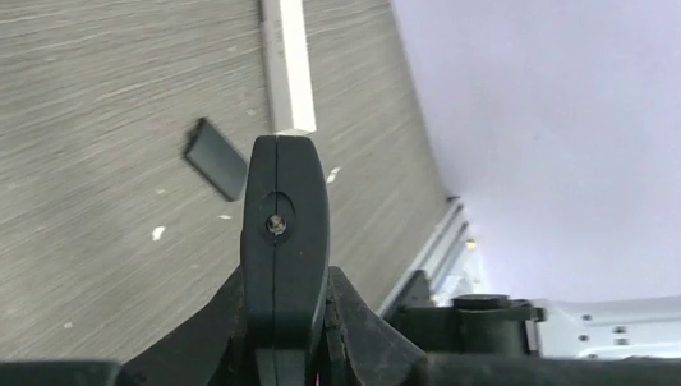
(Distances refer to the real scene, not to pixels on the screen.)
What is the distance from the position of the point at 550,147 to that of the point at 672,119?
14.2 cm

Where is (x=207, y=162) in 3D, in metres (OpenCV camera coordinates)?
(-0.095, -0.021, 0.388)

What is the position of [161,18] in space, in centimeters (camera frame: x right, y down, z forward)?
(-12.5, -12.2, 37.7)

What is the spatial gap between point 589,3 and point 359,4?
0.913ft

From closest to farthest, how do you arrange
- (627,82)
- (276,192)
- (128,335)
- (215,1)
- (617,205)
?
(276,192) < (128,335) < (215,1) < (627,82) < (617,205)

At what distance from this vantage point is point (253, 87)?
456mm

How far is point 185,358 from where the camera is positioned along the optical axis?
78 millimetres

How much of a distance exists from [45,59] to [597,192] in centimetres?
69.7

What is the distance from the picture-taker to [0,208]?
0.26 metres

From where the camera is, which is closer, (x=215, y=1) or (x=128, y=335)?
(x=128, y=335)

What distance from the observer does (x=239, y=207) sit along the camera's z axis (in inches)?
16.40

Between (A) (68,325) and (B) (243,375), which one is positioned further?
(A) (68,325)

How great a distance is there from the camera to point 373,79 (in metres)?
0.67

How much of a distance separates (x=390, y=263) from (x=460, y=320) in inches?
4.33

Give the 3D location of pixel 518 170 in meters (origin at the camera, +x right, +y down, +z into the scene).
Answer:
(0.247, -0.031, 0.797)

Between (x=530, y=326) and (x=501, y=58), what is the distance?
0.38 m

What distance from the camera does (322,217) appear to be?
87mm

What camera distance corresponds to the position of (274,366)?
0.09 m

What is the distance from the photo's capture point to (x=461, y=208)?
85.2 centimetres

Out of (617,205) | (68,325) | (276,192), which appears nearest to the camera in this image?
(276,192)

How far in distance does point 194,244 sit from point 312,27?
28.6cm

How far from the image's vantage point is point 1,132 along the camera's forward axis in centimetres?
26.6
